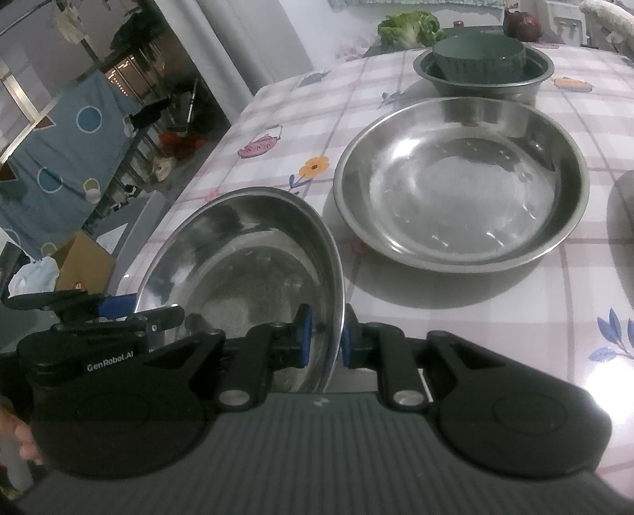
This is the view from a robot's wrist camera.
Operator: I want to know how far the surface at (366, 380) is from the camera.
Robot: Approx. 6.2 inches.
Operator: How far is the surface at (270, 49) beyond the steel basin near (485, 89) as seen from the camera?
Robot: Approx. 50.4 inches.
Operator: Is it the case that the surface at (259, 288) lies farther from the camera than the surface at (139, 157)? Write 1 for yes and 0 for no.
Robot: 0
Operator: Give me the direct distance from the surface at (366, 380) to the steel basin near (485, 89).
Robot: Approx. 10.4 inches.
